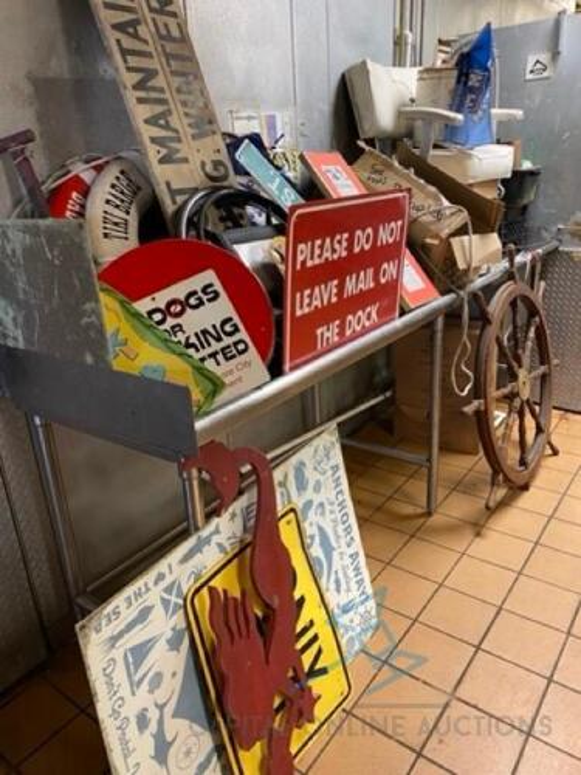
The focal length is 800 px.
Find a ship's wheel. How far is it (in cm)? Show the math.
Pixel: (515, 385)
Endpoints: (513, 265), (513, 485)
Size in pixels = 485 - 265 = 220 px
Real size ~ 100.5 cm
Depth = focal length * real size / size in pixels = 800 * 100.5 / 220 = 365.5 cm
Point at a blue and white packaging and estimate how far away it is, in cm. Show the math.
Pixel: (474, 93)
Endpoints: (468, 146), (485, 25)
Size in pixels = sqrt((485 - 468)**2 + (146 - 25)**2) = 122 px
Real size ~ 52.9 cm
Depth = focal length * real size / size in pixels = 800 * 52.9 / 122 = 346.9 cm
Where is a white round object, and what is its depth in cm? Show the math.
Pixel: (116, 210)
Endpoints: (103, 265), (129, 160)
Size in pixels = sqrt((129 - 103)**2 + (265 - 160)**2) = 108 px
Real size ~ 33.7 cm
Depth = focal length * real size / size in pixels = 800 * 33.7 / 108 = 249.6 cm
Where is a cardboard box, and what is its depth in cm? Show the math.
Pixel: (420, 391)
Endpoints: (420, 329), (443, 448)
Size in pixels = sqrt((443 - 420)**2 + (448 - 329)**2) = 121 px
Real size ~ 61.9 cm
Depth = focal length * real size / size in pixels = 800 * 61.9 / 121 = 409.3 cm
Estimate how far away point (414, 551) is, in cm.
333.2
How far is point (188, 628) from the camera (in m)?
2.257
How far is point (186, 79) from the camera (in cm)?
264.0
